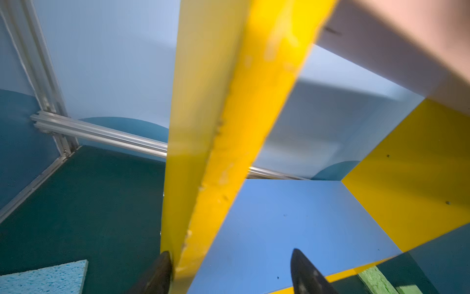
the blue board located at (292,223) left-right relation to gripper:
right
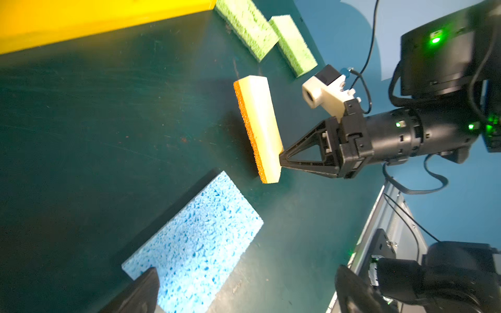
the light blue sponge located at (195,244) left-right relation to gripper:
left
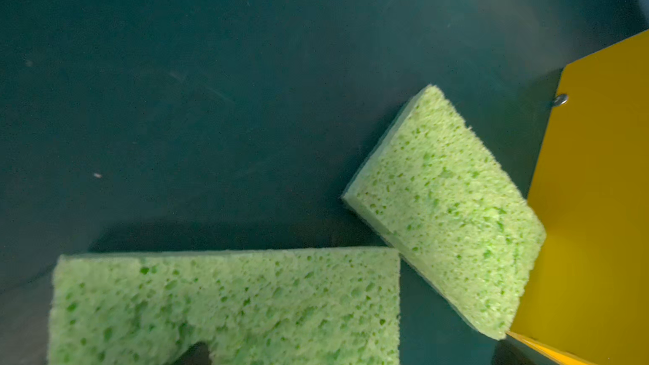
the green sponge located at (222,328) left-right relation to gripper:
left
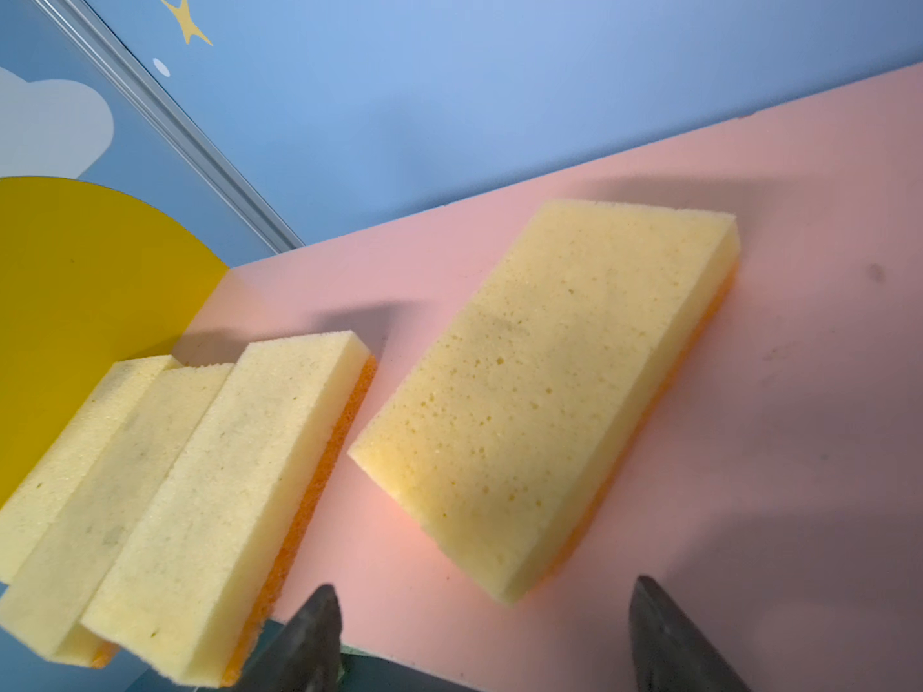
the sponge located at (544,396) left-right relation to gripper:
right
